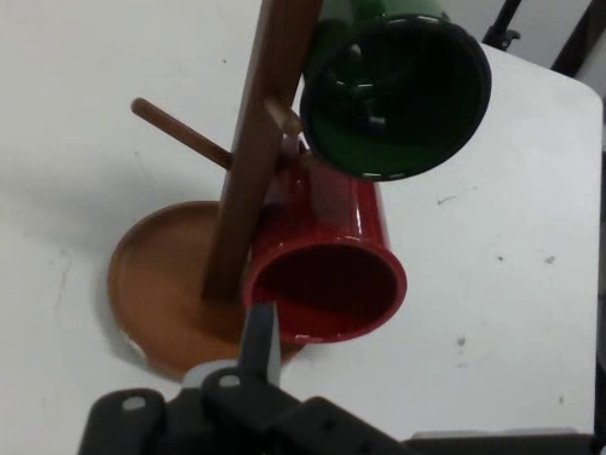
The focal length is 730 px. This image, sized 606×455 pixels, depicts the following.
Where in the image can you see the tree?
[270, 124]

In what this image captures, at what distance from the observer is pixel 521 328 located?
57.3cm

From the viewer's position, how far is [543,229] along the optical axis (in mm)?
650

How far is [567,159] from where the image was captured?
0.721 meters

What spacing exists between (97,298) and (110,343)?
0.036 m

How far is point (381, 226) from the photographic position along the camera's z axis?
437 millimetres

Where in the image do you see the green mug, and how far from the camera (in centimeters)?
(397,92), 40.4 centimeters

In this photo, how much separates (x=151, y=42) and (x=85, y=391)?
349 millimetres

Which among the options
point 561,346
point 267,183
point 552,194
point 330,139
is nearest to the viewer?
point 330,139

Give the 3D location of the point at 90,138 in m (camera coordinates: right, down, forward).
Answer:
(-0.169, -0.071, 0.586)

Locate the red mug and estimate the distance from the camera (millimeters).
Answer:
(327, 276), 502 millimeters

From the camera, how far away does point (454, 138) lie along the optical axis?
0.366 metres

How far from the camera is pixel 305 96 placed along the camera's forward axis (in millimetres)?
334

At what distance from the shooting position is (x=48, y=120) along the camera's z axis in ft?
1.924

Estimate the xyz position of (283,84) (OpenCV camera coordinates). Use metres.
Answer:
(-0.009, -0.070, 0.358)

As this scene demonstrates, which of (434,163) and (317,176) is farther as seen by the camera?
(317,176)

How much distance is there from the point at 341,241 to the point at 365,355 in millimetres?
143

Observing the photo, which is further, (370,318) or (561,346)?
(561,346)

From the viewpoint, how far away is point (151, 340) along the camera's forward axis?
467 mm

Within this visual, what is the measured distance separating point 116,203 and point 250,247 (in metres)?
0.146
